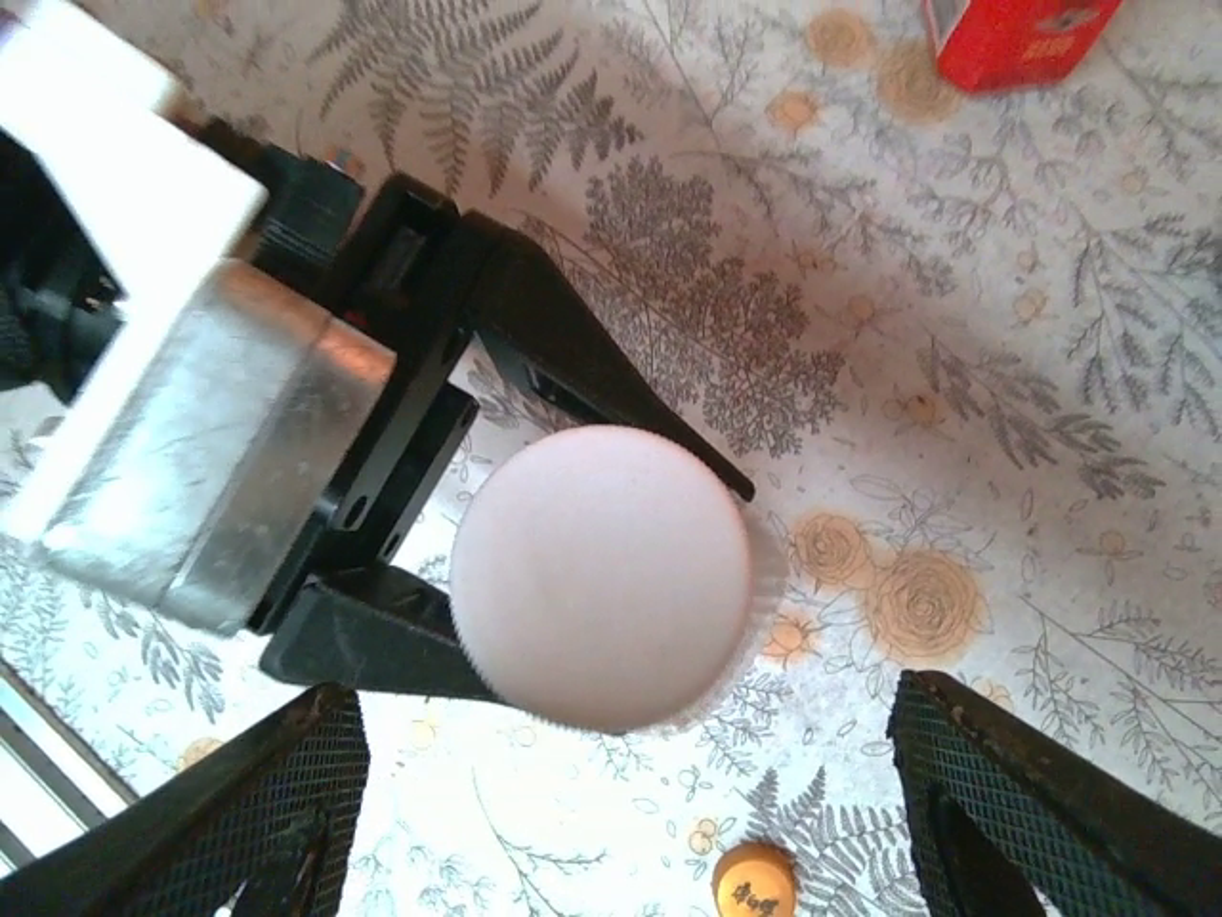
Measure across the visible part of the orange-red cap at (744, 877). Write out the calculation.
Real size ≈ 3.1 cm
Edge pixels: (713, 877), (797, 877)
Size in the image = 797 - 713 = 84 px
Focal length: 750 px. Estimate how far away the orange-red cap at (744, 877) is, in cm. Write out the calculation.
Distance = focal length · real size / size in the image = 750 · 3.1 / 84 = 27.7 cm
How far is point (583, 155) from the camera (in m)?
0.321
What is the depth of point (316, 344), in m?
0.087
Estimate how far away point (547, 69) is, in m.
0.327
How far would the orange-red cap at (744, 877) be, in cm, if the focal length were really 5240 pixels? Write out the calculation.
Distance = focal length · real size / size in the image = 5240 · 3.1 / 84 = 193.4 cm
